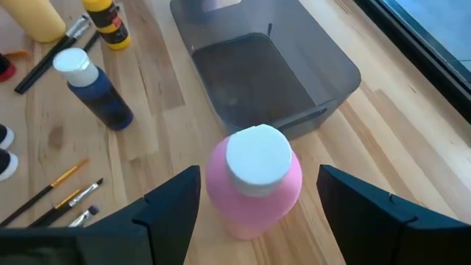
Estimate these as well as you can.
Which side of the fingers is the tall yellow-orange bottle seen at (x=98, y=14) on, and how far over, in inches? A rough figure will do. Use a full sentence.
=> The horizontal offset in the image from the tool tip to the tall yellow-orange bottle seen at (x=98, y=14) is 7 inches left.
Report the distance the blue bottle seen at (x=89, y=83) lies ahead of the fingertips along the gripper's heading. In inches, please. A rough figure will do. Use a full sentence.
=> The remaining forward travel before the fingers are even with the blue bottle seen at (x=89, y=83) is 5 inches.
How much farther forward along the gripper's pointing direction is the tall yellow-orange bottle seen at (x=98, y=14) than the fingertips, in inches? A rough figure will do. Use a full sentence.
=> For the fingertips to be even with the tall yellow-orange bottle seen at (x=98, y=14), the arm must advance 9 inches.
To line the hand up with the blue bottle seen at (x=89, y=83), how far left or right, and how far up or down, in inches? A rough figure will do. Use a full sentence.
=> To line the gripper up with the blue bottle seen at (x=89, y=83), it should move 6 inches left and 1 inch up.
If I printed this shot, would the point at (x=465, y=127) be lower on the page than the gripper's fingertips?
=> No.
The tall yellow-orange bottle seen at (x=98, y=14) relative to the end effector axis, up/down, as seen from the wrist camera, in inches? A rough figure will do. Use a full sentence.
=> In the wrist camera image, the vertical offset of the tall yellow-orange bottle seen at (x=98, y=14) from the gripper's pointing line is 4 inches up.
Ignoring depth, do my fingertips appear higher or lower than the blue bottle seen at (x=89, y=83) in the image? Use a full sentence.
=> The fingertips are lower in the image.
